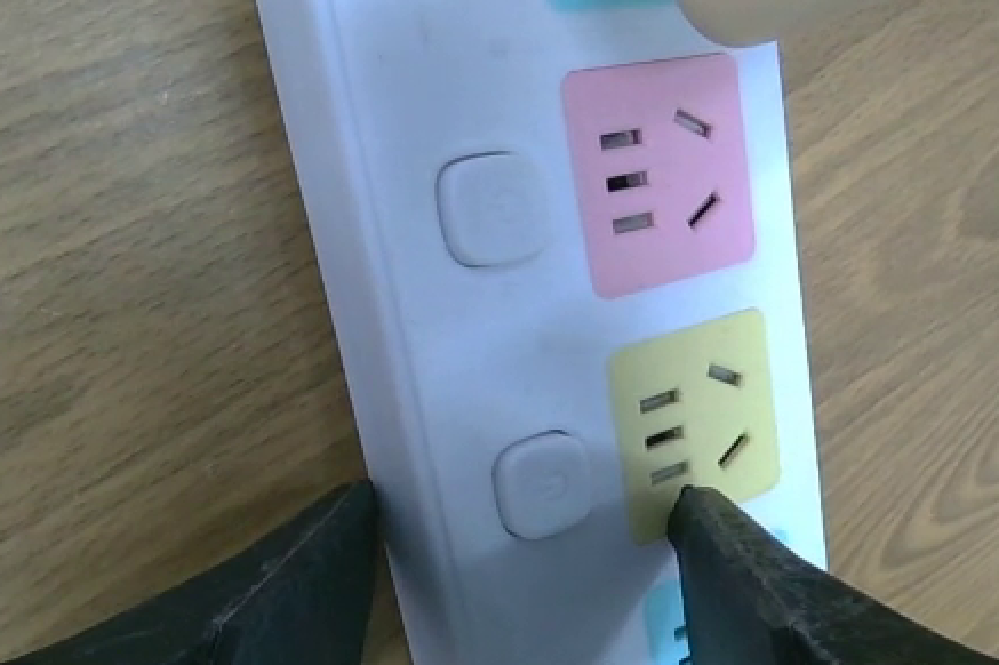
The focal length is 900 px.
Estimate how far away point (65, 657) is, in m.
0.080
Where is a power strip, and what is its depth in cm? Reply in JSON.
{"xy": [542, 174], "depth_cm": 12.7}
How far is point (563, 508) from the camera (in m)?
0.138
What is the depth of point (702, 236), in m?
0.143
